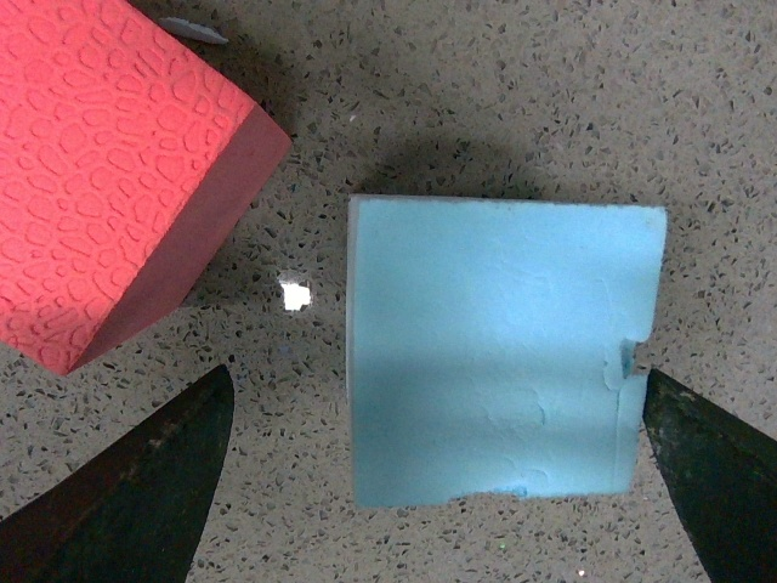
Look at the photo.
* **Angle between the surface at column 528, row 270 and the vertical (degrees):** 88
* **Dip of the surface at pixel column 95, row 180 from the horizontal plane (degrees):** 3
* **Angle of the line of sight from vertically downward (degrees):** 12
